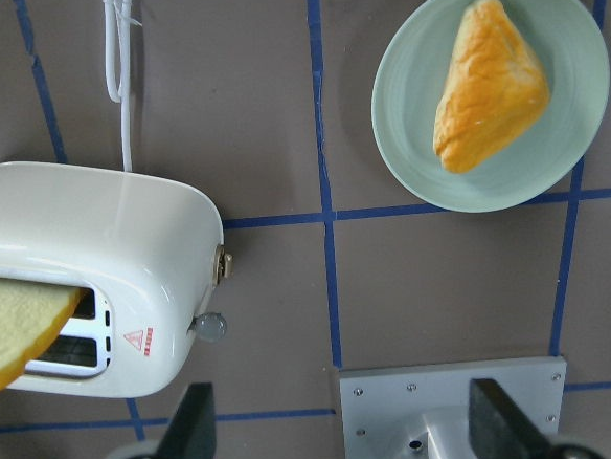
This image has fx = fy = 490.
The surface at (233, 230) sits 480 millimetres from the camera.
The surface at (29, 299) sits 324 millimetres from the camera.
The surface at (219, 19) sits 406 millimetres from the camera.
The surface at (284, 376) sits 548 millimetres from the camera.
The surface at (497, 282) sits 500 millimetres from the camera.
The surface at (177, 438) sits 117 millimetres from the camera.
